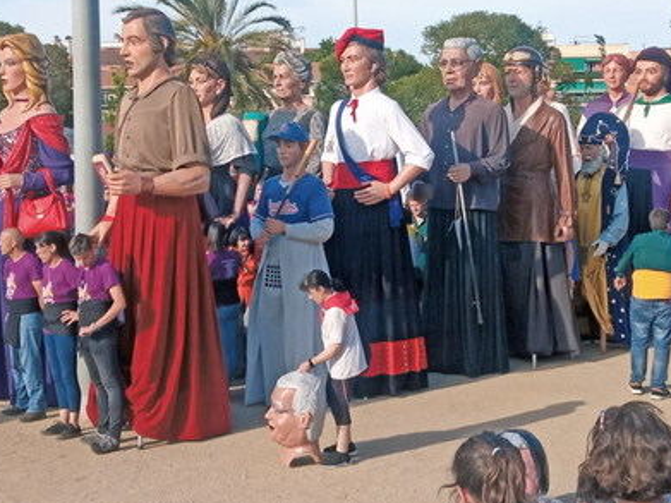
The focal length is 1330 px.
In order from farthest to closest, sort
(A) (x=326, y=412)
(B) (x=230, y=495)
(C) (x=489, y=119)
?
(C) (x=489, y=119)
(A) (x=326, y=412)
(B) (x=230, y=495)

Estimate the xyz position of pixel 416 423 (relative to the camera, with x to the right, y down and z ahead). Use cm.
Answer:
(46, 97, 751)

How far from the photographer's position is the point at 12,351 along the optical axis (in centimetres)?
791

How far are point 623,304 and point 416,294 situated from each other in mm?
2199

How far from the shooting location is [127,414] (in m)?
7.11

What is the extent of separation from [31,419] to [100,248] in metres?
1.31

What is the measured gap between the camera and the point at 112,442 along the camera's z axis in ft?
22.7

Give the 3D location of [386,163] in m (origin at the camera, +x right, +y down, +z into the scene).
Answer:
(0.32, -0.54, 8.16)

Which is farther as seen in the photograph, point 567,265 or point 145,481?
point 567,265

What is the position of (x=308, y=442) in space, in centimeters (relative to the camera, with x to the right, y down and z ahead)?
(-13, 94, 652)

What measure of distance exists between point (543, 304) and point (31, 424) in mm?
3687

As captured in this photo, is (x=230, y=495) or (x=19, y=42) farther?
(x=19, y=42)

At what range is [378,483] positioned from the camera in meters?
6.23

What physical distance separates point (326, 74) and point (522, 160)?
1297 inches

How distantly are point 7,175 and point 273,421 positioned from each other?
2.41 m

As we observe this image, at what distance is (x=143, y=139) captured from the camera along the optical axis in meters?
7.05

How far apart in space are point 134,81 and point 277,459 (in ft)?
7.32

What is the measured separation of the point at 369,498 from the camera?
5981mm

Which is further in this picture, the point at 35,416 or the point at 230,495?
the point at 35,416

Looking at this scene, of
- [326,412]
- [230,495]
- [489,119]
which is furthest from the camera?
[489,119]

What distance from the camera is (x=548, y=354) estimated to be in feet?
30.8

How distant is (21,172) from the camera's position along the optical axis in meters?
7.86

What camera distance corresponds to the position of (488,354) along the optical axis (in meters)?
8.92
